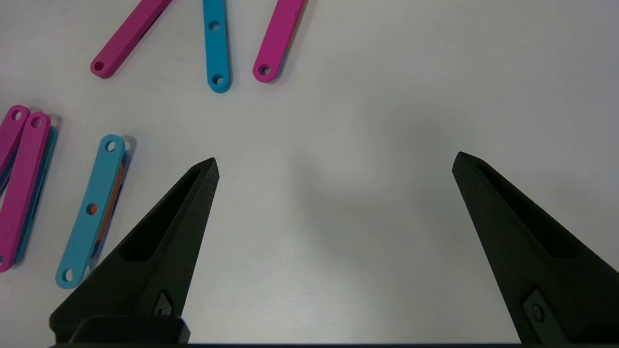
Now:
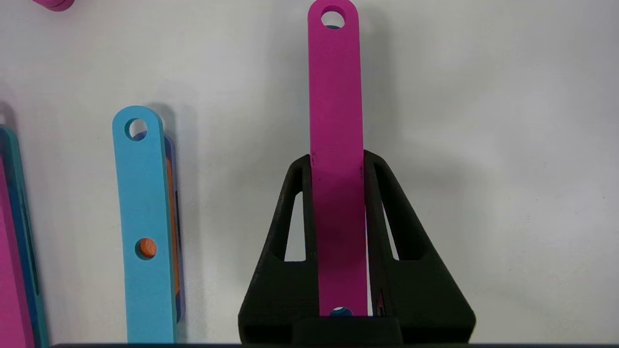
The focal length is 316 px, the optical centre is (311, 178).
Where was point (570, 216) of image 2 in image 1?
[326, 262]
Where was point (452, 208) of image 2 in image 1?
[261, 237]
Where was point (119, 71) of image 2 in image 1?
[119, 114]
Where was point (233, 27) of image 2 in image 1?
[181, 107]
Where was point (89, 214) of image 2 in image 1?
[74, 184]
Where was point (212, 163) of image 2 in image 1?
[145, 175]
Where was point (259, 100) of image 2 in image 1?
[181, 148]
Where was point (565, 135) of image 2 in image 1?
[338, 213]
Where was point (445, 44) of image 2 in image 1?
[286, 144]
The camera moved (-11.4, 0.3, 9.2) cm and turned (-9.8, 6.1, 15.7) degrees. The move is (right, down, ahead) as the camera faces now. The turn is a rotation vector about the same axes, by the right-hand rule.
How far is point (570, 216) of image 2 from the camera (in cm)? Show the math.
Same point in image 1: (326, 262)
Lens distortion: small
Without the rotation = (326, 262) rotated by (9.8, -6.1, -15.7) degrees = (307, 204)
Shift in x = 307 - 570 = -263 px
Pixels from centre = 307 - 311 = -4 px
Depth = (focal length · move right - pixels from centre · move ahead) / shift = (316 · (-11.4) - (-4) · 9.2) / (-263) = (-3602.4 - (-36.8)) / (-263) = -3565.6 / (-263) = 13.6 cm
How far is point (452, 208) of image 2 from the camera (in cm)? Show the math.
Same point in image 1: (261, 237)
Lens distortion: small
Without the rotation = (261, 237) rotated by (9.8, -6.1, -15.7) degrees = (238, 199)
Shift in x = 238 - 452 = -214 px
Pixels from centre = 238 - 311 = -73 px
Depth = (focal length · move right - pixels from centre · move ahead) / shift = (316 · (-11.4) - (-73) · 9.2) / (-214) = (-3602.4 - (-671.6)) / (-214) = -2930.8 / (-214) = 13.7 cm
